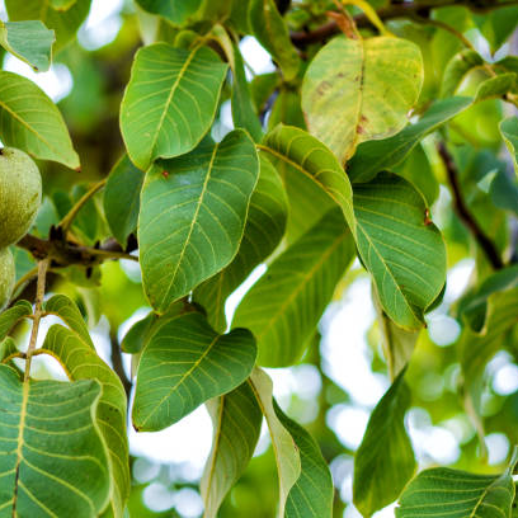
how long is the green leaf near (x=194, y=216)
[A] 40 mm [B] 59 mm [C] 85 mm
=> [C]
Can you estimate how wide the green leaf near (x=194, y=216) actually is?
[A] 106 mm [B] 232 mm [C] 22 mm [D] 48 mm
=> [D]
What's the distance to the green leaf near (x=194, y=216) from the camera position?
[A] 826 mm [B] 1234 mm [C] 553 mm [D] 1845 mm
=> [C]
